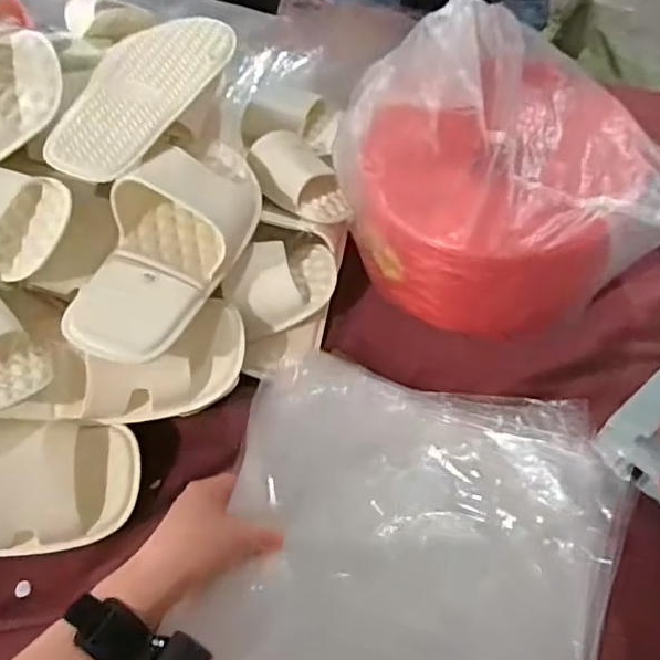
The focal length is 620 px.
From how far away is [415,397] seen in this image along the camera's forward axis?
57.7cm

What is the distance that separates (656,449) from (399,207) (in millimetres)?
314

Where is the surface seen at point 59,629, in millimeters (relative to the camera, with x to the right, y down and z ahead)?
(-174, 192, 367)

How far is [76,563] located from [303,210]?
0.424 m

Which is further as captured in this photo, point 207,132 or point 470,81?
point 207,132

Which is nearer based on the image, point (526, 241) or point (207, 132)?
point (526, 241)

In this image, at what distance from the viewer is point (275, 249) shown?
25.96 inches

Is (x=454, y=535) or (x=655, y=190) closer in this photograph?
(x=454, y=535)

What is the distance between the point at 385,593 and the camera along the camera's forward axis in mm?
467

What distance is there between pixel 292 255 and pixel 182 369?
0.206 meters

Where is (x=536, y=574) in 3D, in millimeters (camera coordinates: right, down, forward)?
(159, 188, 453)

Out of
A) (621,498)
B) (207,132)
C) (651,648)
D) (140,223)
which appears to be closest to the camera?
(651,648)

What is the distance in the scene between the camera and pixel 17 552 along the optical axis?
1.651 ft

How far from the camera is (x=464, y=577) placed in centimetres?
46.5

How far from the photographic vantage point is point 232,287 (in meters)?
0.619

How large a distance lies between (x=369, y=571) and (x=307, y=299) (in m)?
0.292

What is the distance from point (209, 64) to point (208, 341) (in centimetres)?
27.6

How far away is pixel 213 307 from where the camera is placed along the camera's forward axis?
601 mm

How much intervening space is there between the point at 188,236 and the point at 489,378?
330 mm

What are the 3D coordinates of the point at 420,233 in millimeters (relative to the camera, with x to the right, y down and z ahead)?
(85, -87, 608)

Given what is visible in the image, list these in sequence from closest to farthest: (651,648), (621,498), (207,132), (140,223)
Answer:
1. (651,648)
2. (621,498)
3. (140,223)
4. (207,132)

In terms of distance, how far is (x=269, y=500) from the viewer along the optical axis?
19.79 inches

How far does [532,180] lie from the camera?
612 millimetres
